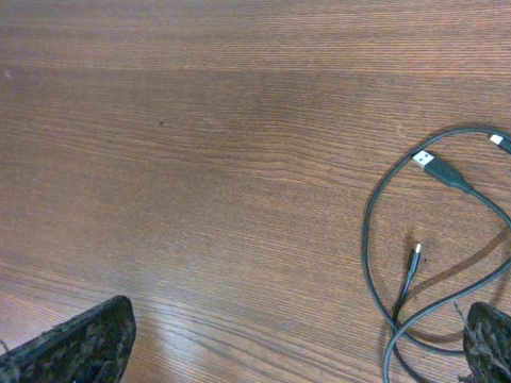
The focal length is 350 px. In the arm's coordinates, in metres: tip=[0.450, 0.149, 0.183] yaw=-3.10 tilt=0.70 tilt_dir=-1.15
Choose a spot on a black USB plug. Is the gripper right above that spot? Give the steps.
Black USB plug: at (439, 169)
Spot straight below the gripper: (376, 284)
Error right in the image ≈ 0.052 m
Error up in the image ≈ 0.088 m
Image right, in the arm's axes = (cos(yaw), sin(yaw)) = (cos(-3.10), sin(-3.10)) = (-0.999, -0.042)
Image up, in the arm's axes = (-sin(yaw), cos(yaw)) = (0.042, -0.999)
Move = error right × image right + error up × image up = 0.052 × (-0.999, -0.042) + 0.088 × (0.042, -0.999) = (-0.048, -0.090) m
New position = tip + move = (0.450, 0.149) + (-0.048, -0.090) = (0.402, 0.059) m
Length of the move = √((-0.048)² + (-0.090)²) = 0.102 m
Lined up (within 0.02 m)? 0.102 ≥ 0.02, so no
